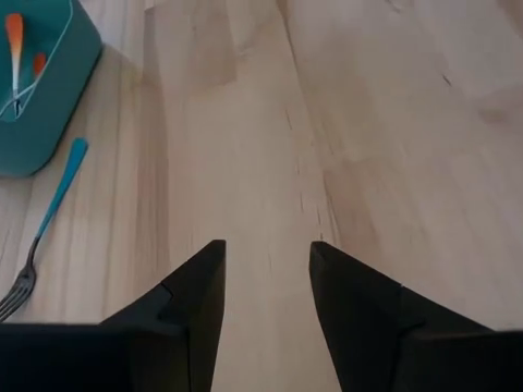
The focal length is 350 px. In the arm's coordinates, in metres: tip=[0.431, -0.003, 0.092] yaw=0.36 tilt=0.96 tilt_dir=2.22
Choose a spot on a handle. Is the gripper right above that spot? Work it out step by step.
Handle: at (78, 148)
Where the gripper would land: (330, 323)
Error right in the picture ≈ -0.199 m
Error up in the picture ≈ 0.165 m
Picture right, in the arm's axes = (cos(yaw), sin(yaw)) = (cos(0.36), sin(0.36)) = (0.936, 0.352)
Picture up, in the arm's axes = (-sin(yaw), cos(yaw)) = (-0.352, 0.936)
Move = error right · picture right + error up · picture up = -0.199 · (0.936, 0.352) + 0.165 · (-0.352, 0.936) = (-0.244, 0.084) m
New position = tip + move = (0.431, -0.003) + (-0.244, 0.084) = (0.187, 0.081) m
Length of the move = √((-0.244)² + 0.084²) = 0.258 m
Lined up (within 0.02 m)? 0.258 ≥ 0.02, so no
